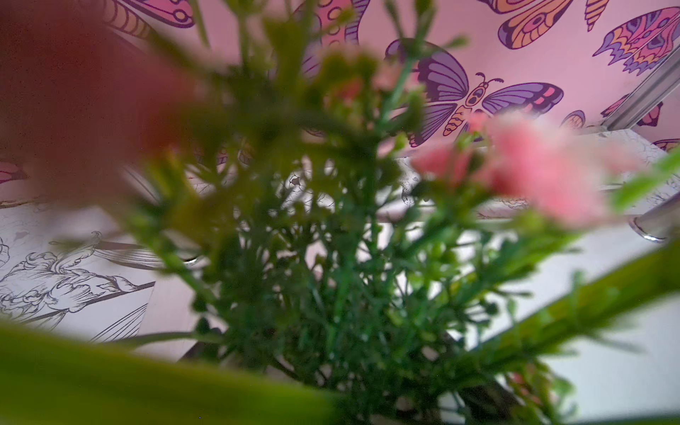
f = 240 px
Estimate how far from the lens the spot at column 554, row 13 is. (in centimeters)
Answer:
31
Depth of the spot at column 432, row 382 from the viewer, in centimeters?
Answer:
7
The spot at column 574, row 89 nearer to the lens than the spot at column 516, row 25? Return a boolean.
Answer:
False
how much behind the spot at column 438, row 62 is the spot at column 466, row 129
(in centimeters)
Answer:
9
